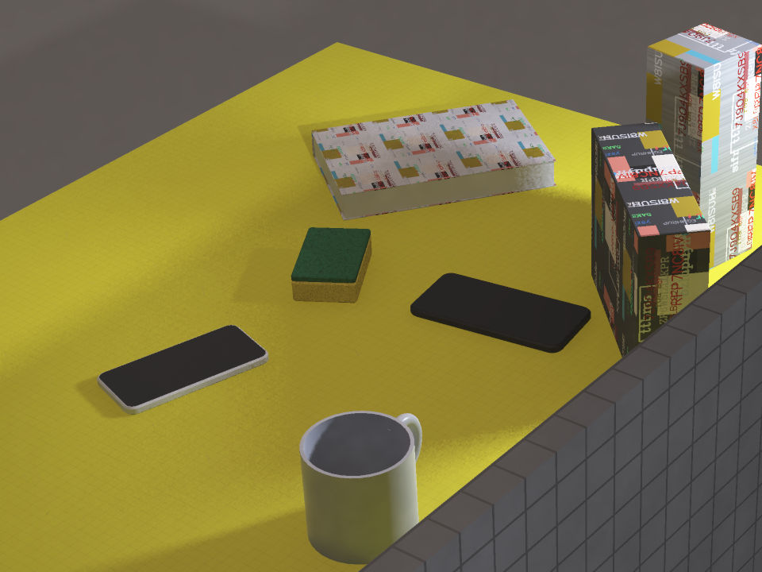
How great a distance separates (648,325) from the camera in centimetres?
160.5

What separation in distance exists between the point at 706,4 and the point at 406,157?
2822 millimetres

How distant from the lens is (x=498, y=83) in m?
4.323

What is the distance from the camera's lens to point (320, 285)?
1.786m

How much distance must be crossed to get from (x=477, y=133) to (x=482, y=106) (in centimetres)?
6.7

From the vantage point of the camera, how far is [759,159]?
3.942 metres

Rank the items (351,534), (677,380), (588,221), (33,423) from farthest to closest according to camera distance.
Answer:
1. (588,221)
2. (33,423)
3. (351,534)
4. (677,380)

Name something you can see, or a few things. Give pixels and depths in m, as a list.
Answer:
- phone (182, 369): 1.696 m
- box (643, 232): 1.565 m

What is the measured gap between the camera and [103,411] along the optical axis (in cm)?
166.1

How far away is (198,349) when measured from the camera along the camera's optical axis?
1.724 m

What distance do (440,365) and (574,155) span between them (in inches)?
16.41

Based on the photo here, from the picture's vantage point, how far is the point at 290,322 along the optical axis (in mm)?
1769

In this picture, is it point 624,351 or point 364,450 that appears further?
point 624,351

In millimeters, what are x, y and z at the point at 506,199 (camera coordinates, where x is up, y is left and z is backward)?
(88, -127, -1950)

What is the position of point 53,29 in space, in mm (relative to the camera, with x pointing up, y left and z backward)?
(629, 805, -4725)

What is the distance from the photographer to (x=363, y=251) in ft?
5.968

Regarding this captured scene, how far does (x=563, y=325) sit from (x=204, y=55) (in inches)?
115.61

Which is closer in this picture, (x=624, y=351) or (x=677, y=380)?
(x=677, y=380)
